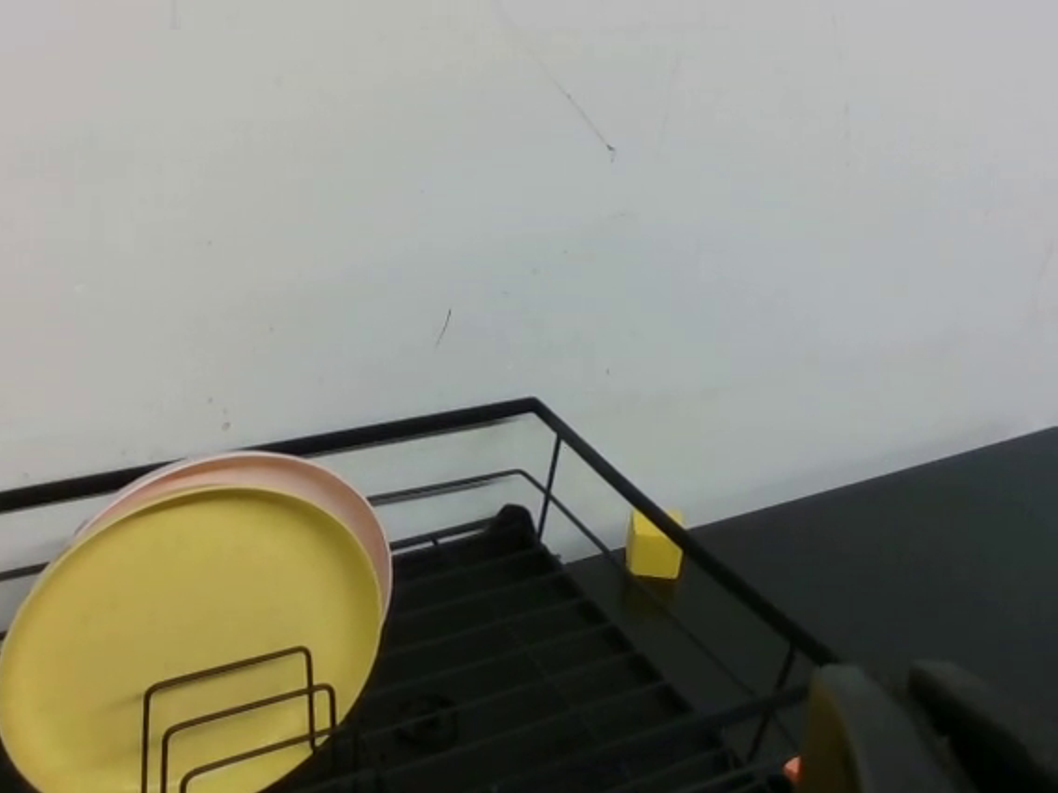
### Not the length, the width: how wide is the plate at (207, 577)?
0.188 meters.

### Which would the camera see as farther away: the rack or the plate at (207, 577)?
The rack.

